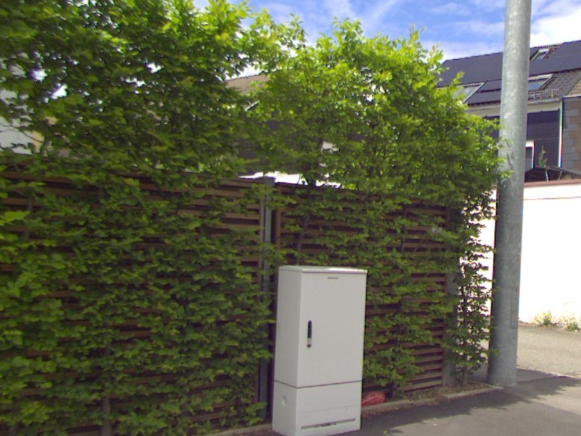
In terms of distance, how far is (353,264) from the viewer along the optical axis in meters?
5.90

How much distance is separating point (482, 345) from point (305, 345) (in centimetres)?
250

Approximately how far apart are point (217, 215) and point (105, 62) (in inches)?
49.4

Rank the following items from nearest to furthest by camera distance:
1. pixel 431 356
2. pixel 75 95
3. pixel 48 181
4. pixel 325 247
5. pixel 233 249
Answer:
pixel 75 95 < pixel 48 181 < pixel 233 249 < pixel 325 247 < pixel 431 356

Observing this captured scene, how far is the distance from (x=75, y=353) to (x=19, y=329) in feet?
1.47

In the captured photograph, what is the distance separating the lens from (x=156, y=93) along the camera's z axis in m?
4.61

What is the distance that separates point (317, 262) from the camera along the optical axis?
5578mm

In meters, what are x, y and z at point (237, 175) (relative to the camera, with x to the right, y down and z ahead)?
(-0.39, -0.31, 5.38)

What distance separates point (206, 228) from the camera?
506cm

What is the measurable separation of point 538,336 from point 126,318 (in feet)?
26.9

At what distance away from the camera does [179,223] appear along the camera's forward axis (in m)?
4.78

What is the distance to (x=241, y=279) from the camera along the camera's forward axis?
16.5 ft

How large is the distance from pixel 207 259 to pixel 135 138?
0.97 meters

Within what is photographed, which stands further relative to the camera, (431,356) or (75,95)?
(431,356)

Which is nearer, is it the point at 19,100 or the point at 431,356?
the point at 19,100

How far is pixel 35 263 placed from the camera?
168 inches

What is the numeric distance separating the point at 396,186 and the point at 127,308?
2860 millimetres

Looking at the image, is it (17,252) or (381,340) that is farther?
(381,340)

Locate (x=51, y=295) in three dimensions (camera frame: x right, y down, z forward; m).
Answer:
(-1.50, 0.49, 4.64)

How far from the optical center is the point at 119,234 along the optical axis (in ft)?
15.0

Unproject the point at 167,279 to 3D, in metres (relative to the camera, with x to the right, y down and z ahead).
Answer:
(-0.81, 0.40, 4.82)

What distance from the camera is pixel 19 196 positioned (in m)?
4.49

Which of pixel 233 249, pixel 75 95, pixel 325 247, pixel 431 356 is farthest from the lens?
pixel 431 356
